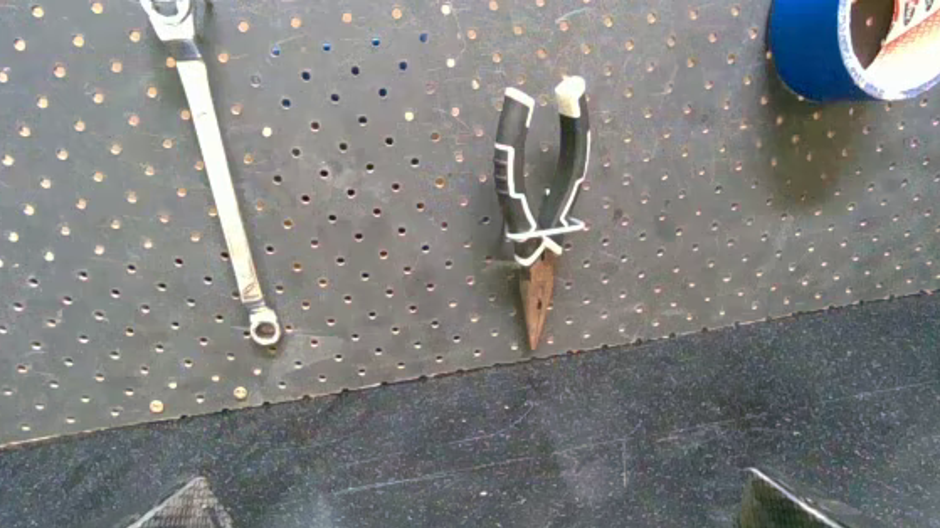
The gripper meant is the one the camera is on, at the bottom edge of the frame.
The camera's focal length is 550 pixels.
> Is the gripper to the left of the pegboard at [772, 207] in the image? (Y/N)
Y
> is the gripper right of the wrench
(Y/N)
Y
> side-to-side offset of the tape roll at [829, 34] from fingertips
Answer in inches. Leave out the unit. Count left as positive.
-6.8
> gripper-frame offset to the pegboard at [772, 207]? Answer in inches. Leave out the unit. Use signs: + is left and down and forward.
[-7.5, 1.2, 11.7]
